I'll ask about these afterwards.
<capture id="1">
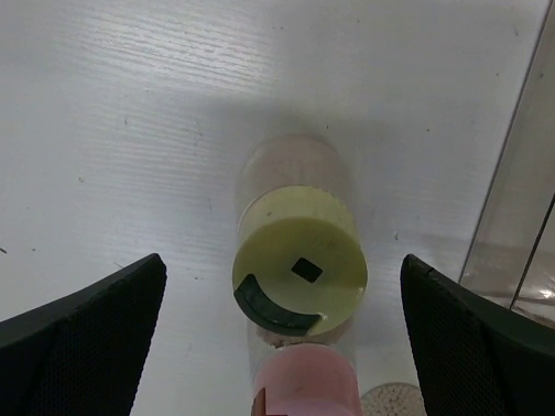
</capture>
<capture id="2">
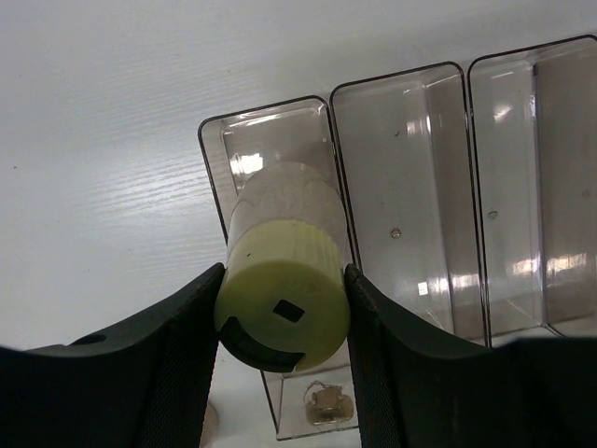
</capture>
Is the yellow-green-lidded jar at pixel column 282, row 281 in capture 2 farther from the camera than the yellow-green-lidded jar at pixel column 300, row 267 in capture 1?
No

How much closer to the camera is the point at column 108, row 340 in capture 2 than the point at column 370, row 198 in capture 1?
174 millimeters

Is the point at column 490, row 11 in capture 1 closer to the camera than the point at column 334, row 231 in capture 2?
No

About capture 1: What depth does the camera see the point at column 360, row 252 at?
144 millimeters

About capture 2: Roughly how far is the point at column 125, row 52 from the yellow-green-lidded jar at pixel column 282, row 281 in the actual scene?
233 millimeters

